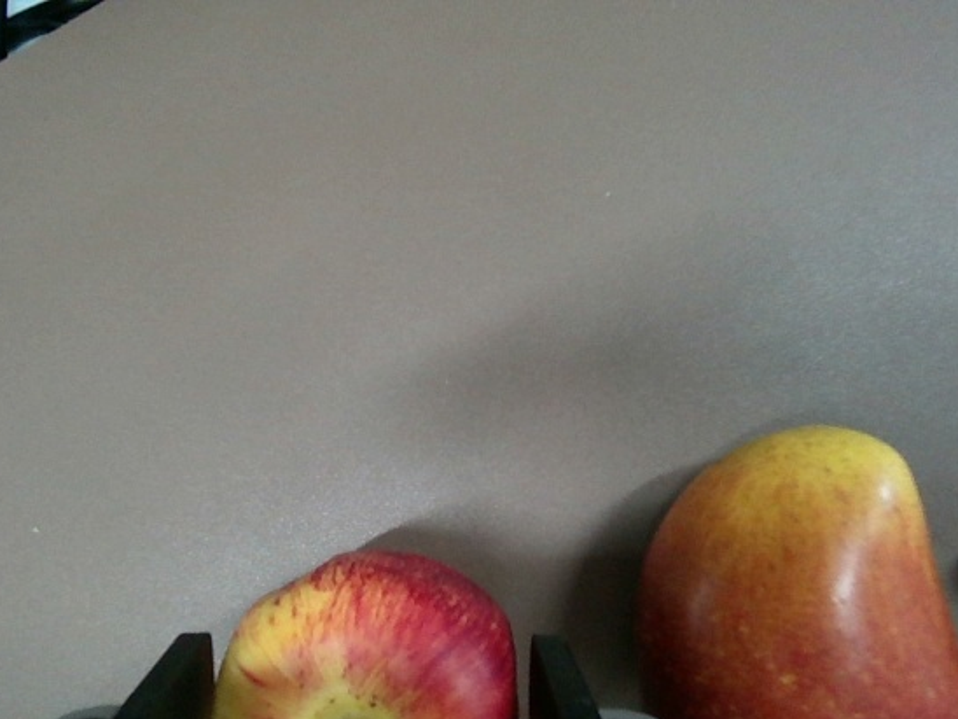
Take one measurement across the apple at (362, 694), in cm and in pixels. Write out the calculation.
Real span ≈ 6.0 cm
Opposite edges: (215, 694), (514, 694)
Span in pixels = 514 - 215 = 299 px
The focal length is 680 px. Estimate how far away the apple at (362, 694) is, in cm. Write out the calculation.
Depth = focal length × real span / span in pixels = 680 × 6.0 / 299 = 13.6 cm
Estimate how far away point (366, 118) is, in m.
0.203
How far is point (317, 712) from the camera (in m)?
0.130
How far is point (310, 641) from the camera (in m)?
0.132
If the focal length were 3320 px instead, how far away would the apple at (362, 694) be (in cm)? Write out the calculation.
Depth = focal length × real span / span in pixels = 3320 × 6.0 / 299 = 66.6 cm
